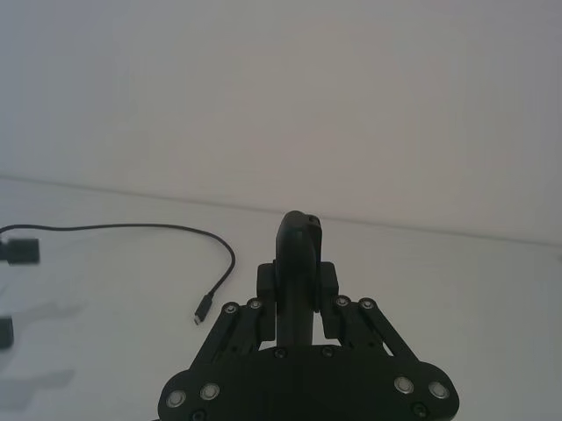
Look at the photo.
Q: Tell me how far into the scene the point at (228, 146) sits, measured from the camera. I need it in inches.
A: 18.6 in
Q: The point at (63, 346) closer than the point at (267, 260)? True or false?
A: true
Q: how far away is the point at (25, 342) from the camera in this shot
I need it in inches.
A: 10.9 in
